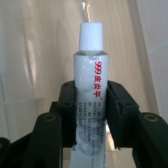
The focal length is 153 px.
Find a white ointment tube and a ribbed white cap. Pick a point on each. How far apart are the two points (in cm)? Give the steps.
White ointment tube: pixel (90, 92), depth ≈ 9.1 cm
Ribbed white cap: pixel (90, 36), depth ≈ 8.9 cm
Offset across the image ≈ 3.3 cm
Depth offset = 9.1 - 8.9 = 0.2 cm
Total distance = √(offset across the image² + depth offset²) = √(3.3² + 0.2²) = 3.3 cm
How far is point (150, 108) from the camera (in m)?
0.22
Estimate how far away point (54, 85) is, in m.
0.22
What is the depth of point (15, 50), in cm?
22.0
